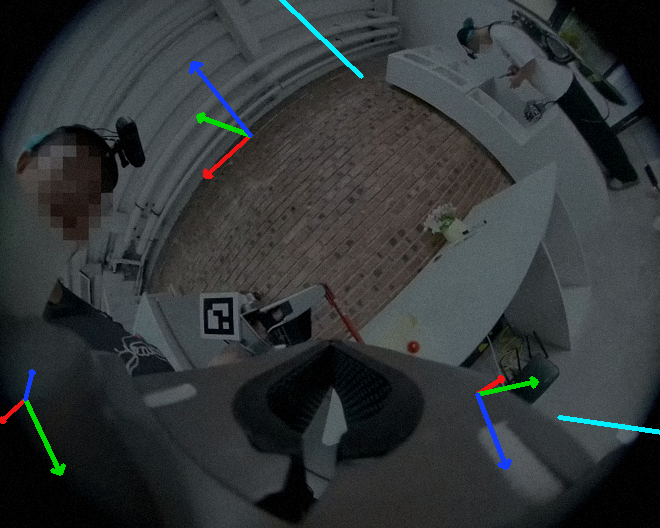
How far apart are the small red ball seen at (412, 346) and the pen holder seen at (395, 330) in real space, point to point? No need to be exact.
It's about 7 cm.
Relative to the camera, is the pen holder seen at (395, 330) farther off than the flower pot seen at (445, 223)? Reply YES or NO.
NO
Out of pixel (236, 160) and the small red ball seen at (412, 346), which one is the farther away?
Pixel (236, 160) is the more distant one.
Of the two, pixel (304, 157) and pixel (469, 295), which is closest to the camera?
Pretty sure it's pixel (469, 295).
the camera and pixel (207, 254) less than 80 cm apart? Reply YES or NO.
NO
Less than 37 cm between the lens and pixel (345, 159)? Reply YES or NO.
NO
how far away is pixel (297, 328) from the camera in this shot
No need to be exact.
About 23 cm.
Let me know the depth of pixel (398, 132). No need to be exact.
Pixel (398, 132) sits about 88 cm away.
